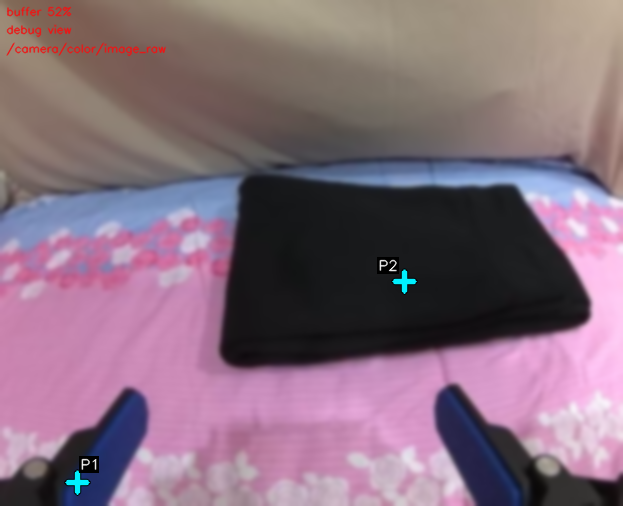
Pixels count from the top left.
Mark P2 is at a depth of 0.269 m.
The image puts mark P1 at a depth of 0.054 m.
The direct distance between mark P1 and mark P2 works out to 0.248 m.
